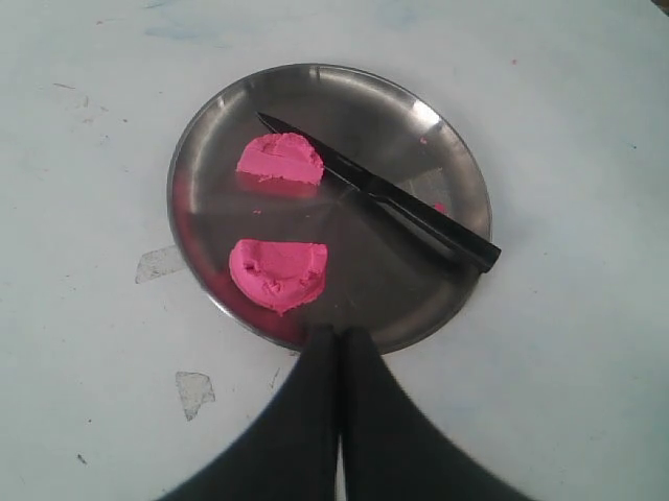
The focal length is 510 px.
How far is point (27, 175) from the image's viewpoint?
38.1 cm

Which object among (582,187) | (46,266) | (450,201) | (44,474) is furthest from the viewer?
(582,187)

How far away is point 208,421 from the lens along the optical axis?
0.333 meters

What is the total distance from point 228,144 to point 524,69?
330mm

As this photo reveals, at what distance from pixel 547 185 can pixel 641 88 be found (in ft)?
0.672

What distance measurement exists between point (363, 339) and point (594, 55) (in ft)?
1.967

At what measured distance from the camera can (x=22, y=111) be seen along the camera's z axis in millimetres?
403

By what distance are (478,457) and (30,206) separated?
14.21 inches

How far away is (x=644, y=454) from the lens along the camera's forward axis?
38.4 centimetres

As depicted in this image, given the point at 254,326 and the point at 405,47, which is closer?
the point at 254,326

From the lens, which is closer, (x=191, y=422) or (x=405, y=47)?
(x=191, y=422)

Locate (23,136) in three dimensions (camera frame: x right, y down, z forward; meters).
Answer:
(-0.235, -0.069, 0.394)

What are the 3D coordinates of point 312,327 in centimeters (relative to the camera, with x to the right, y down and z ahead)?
(-1.5, 7.2, 37.1)

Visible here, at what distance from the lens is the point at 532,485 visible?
358 millimetres

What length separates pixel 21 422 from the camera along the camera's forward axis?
311 mm

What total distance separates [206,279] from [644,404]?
348mm

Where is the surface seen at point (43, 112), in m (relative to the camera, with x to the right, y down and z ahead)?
(-0.227, -0.090, 0.407)

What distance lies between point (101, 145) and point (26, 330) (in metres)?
0.148

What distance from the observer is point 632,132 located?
54.0cm

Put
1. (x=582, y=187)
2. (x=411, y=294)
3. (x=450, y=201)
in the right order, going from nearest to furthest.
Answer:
(x=411, y=294)
(x=450, y=201)
(x=582, y=187)

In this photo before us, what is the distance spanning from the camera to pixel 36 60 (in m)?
0.426

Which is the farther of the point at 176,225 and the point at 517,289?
the point at 517,289

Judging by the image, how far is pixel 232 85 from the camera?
436 millimetres
